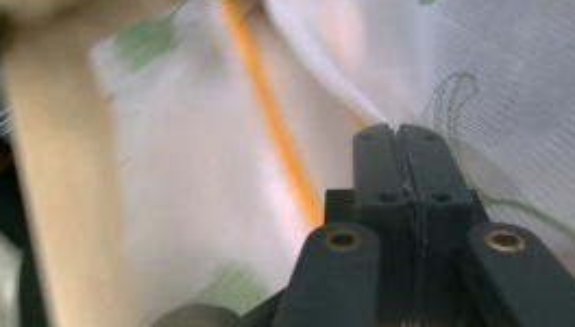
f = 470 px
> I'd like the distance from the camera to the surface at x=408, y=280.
approx. 0.081 meters
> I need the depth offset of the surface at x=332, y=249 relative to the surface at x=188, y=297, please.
approx. -0.116 meters
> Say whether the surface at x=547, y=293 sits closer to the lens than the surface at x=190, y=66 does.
yep
